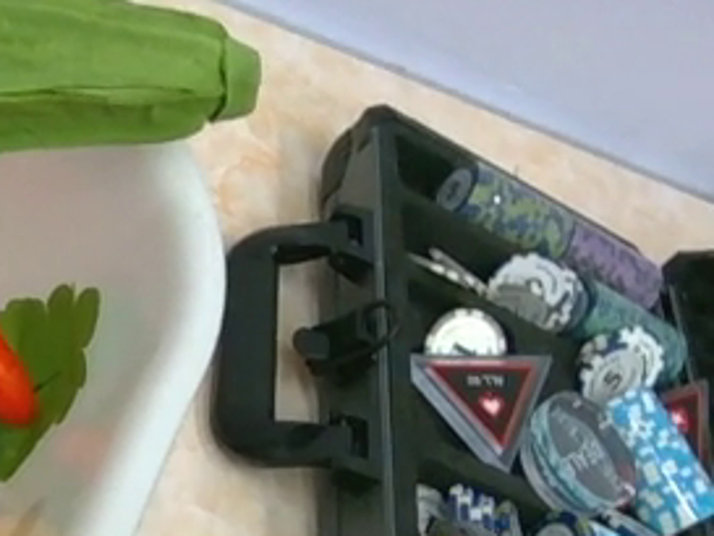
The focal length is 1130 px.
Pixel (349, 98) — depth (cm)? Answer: 73.1
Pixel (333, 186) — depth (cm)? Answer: 62.6
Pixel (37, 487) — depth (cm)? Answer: 30.5
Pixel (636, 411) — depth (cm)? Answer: 58.0
